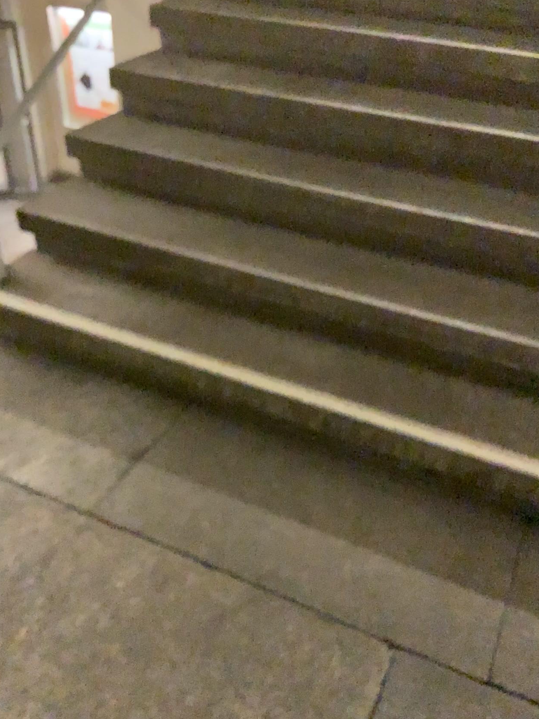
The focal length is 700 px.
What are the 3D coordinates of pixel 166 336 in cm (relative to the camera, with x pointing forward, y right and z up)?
(203, -30, 7)

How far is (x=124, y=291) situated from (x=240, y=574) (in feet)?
3.47

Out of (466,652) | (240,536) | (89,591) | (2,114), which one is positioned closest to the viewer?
(466,652)

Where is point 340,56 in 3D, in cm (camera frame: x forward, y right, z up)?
(244, 25, 107)

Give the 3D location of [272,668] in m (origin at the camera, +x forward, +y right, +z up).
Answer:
(1.38, 0.01, -0.61)

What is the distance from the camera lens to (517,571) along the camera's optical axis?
1.58 meters

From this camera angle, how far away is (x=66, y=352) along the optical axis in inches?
85.5

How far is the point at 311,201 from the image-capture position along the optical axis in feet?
7.03

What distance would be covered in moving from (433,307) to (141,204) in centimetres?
109

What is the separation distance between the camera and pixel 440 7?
8.09 feet

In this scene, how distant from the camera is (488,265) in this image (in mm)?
2010

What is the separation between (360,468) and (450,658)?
554 mm

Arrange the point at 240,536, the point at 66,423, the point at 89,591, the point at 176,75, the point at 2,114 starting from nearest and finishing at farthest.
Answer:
the point at 89,591 → the point at 240,536 → the point at 66,423 → the point at 2,114 → the point at 176,75

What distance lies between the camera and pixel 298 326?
2.08 meters

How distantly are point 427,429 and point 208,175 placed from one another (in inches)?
43.8

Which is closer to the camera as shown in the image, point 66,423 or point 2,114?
point 66,423

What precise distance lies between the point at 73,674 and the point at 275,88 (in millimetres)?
1925

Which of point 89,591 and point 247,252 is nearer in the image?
point 89,591

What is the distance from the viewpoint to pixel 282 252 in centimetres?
213

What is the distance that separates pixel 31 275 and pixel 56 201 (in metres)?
0.27

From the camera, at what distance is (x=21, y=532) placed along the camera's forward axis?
163 centimetres

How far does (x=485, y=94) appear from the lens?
227 centimetres

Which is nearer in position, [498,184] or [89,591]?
[89,591]
